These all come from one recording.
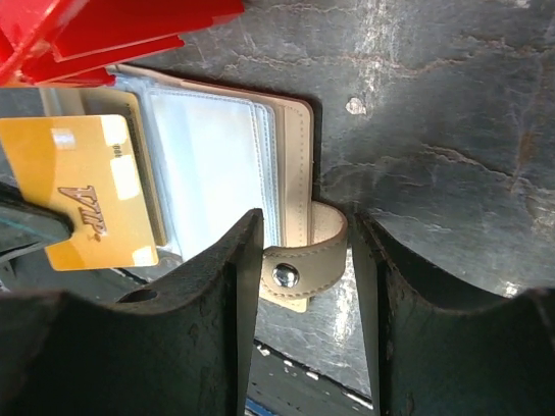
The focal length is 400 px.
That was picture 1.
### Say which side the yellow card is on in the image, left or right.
left

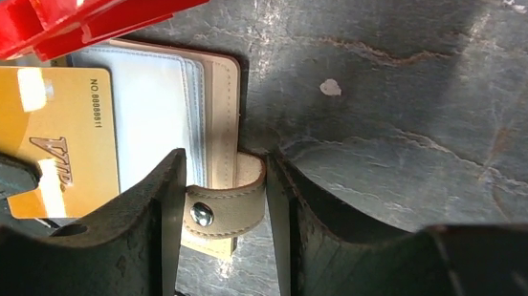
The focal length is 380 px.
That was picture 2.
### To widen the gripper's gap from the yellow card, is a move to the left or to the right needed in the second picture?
right

